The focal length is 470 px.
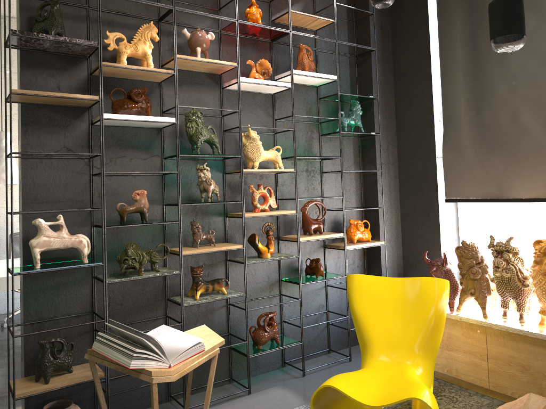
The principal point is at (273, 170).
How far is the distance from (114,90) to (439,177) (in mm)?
2836

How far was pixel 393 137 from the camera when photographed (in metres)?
4.56

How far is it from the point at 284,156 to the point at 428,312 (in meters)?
1.75

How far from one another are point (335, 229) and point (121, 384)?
7.05 feet

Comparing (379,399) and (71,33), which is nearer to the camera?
(379,399)

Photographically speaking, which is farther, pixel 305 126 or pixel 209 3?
pixel 305 126

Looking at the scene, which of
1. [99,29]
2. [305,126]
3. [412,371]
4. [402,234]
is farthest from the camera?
[402,234]

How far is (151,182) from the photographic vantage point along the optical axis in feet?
11.0

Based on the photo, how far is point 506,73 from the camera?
3.67 meters

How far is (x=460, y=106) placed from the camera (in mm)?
4014

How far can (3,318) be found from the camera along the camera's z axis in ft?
9.31

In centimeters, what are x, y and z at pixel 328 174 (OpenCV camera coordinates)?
(51, 4, 430)

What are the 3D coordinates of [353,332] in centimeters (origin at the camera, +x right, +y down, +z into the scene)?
(74, 150, 436)

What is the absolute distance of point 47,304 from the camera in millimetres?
2923

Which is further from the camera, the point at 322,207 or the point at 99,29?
the point at 322,207

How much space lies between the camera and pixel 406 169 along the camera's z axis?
4.50 m

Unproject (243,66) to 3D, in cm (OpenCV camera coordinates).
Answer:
(-24, -84, 384)

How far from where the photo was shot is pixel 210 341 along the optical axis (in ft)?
9.15

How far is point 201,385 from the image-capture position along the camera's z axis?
3.47m

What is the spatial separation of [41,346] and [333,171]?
2.69 meters

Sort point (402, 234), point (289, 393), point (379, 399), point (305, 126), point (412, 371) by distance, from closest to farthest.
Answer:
point (379, 399)
point (412, 371)
point (289, 393)
point (305, 126)
point (402, 234)

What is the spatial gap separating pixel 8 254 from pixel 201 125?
1.46 metres

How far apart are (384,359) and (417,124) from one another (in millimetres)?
2292
